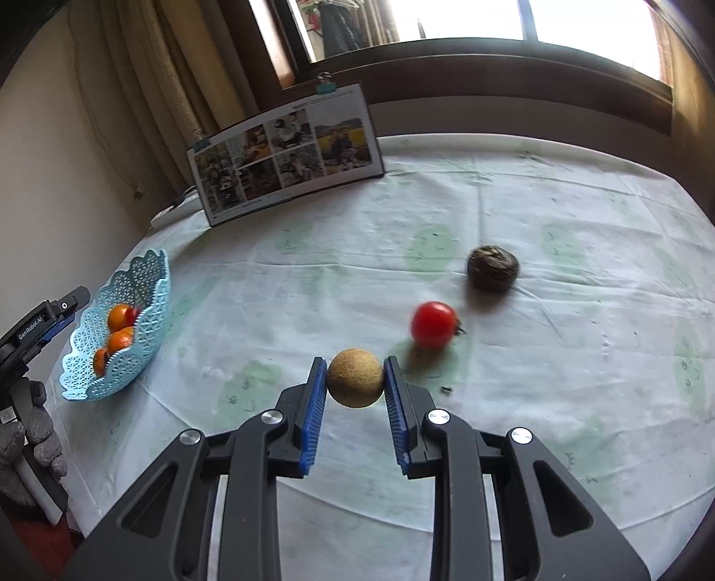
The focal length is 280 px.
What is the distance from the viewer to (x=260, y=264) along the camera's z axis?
28.1 centimetres

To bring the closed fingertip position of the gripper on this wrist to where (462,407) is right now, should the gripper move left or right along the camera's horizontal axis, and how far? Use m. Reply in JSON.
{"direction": "right", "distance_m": 0.058}

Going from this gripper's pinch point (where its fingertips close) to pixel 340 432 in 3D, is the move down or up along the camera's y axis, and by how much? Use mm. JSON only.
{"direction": "down", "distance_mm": 42}

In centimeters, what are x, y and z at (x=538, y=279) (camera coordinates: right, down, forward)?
(13.9, -1.1, 17.5)

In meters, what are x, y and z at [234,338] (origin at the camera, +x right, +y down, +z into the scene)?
(-0.102, 0.036, 0.215)

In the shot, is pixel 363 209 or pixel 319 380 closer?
pixel 319 380

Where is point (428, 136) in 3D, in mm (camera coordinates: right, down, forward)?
(116, -252, 373)

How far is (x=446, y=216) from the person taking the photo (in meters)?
0.257

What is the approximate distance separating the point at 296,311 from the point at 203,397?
10.5cm

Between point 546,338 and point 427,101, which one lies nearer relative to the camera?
point 546,338

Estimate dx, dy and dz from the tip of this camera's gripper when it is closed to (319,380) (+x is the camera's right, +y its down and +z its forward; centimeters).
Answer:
(-1.5, -0.3, -2.6)

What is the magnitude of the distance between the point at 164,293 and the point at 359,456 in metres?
0.225

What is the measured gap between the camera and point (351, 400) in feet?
0.353

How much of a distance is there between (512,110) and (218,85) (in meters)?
0.808

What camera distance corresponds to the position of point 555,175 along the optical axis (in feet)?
0.875

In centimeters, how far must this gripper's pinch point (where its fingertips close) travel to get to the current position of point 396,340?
5.5

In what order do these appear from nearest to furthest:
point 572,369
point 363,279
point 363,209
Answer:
point 572,369 → point 363,279 → point 363,209

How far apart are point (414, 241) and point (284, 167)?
9.31 inches

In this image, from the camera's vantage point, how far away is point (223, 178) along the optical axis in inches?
14.39

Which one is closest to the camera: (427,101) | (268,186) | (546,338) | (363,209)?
(546,338)

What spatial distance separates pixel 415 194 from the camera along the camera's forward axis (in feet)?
0.980

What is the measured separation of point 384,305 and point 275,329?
0.087 metres

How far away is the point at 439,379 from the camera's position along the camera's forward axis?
0.150 meters

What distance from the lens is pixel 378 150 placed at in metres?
0.340

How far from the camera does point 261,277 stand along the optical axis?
0.864 feet

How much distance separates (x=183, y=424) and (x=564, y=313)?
292mm

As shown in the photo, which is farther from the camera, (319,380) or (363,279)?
(363,279)
